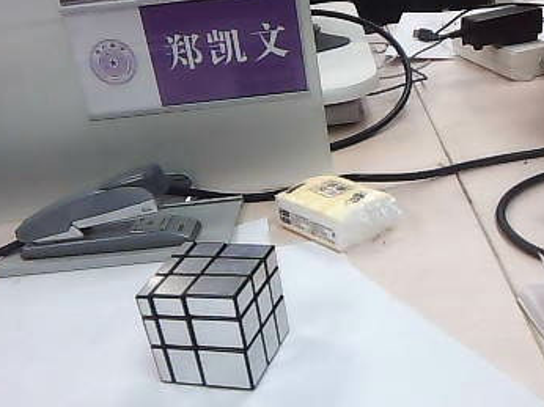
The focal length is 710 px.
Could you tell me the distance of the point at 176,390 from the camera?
392 mm

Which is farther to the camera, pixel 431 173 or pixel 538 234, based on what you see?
pixel 431 173

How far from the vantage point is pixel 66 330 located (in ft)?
1.539

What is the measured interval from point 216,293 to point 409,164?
317 millimetres

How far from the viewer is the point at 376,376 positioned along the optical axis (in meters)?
0.372

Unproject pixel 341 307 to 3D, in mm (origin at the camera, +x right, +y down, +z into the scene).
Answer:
(43, 64, 438)

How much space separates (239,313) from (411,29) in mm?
831

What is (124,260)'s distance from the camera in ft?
1.775

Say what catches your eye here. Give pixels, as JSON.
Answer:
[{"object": "silver mirror cube", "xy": [211, 313]}]

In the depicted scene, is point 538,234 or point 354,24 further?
point 354,24

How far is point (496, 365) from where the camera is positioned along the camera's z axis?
1.196ft

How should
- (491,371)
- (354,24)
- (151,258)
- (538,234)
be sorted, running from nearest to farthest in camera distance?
(491,371) < (538,234) < (151,258) < (354,24)

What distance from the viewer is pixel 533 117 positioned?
0.688 m

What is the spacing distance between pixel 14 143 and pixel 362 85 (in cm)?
32.4

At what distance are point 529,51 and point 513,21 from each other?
4.0 centimetres

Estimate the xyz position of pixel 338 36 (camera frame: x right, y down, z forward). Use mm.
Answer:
(81, -202, 866)

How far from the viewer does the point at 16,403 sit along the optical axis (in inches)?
16.03

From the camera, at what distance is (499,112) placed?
71.3cm
